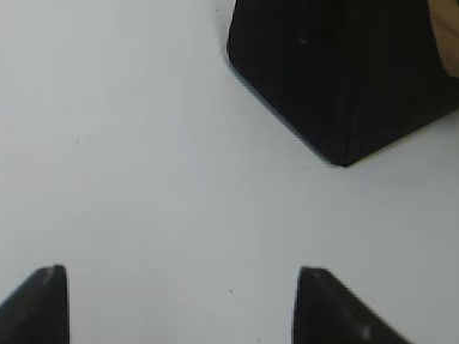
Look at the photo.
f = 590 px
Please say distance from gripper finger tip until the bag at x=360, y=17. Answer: roughly 27.4 centimetres
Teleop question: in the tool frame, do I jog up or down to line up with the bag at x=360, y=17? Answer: up
